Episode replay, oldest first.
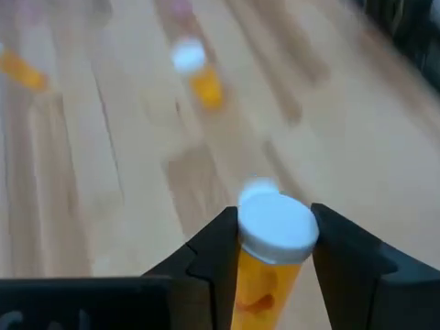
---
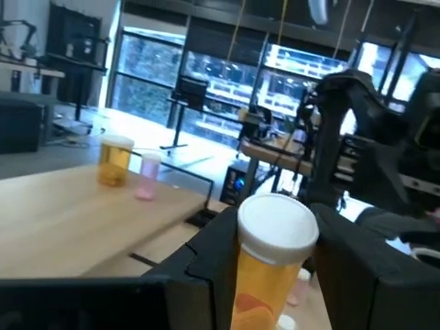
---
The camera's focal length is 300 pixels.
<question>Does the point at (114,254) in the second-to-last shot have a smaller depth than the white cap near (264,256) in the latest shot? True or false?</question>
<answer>false</answer>
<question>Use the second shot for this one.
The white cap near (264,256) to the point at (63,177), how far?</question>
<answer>40.0 centimetres</answer>
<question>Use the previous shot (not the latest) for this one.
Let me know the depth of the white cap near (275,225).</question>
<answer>8.9 centimetres</answer>
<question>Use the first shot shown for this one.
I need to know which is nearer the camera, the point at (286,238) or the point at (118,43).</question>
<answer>the point at (286,238)</answer>
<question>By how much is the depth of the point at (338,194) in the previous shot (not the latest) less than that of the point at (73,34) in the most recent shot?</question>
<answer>372.8 centimetres</answer>
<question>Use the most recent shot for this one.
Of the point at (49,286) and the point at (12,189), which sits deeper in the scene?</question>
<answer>the point at (12,189)</answer>
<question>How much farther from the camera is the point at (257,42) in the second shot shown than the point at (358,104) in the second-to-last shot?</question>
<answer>402.6 centimetres</answer>
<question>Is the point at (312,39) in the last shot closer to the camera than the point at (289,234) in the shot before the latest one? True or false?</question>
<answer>false</answer>
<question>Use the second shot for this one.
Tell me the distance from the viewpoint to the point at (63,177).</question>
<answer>41.9 centimetres</answer>
